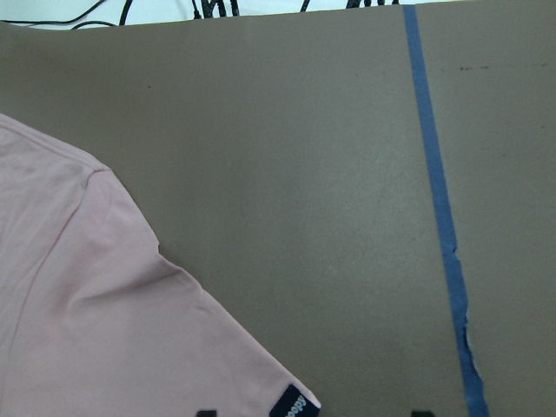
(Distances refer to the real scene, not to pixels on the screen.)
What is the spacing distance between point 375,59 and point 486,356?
0.741ft

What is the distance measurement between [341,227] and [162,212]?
0.121 m

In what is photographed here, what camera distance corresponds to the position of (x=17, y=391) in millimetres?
227

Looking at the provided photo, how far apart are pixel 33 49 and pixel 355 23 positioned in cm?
29.1

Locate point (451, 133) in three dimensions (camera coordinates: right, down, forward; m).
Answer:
(0.120, -0.051, 0.280)

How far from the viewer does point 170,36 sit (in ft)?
1.164

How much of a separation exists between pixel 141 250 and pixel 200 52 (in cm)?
18.1

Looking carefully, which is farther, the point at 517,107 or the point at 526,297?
the point at 517,107

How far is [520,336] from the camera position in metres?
0.216

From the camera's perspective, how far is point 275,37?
0.341 metres

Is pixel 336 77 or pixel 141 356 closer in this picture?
pixel 141 356

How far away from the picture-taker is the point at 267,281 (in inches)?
9.60

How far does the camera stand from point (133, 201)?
280 mm

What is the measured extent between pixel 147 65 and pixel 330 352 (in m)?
0.272

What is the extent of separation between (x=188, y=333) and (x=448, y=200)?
7.11 inches

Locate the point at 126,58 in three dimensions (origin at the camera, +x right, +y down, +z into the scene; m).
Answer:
(-0.132, -0.129, 0.347)

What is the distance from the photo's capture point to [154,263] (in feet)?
0.841

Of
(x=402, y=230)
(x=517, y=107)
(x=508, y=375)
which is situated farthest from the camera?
(x=517, y=107)

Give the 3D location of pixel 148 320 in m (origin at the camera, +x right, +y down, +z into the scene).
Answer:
(-0.078, 0.067, 0.240)

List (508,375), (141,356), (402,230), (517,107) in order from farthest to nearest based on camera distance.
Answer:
(517,107), (402,230), (141,356), (508,375)

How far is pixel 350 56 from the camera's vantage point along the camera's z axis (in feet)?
1.060

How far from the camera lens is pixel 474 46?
0.315m

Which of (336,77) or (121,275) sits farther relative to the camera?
(336,77)
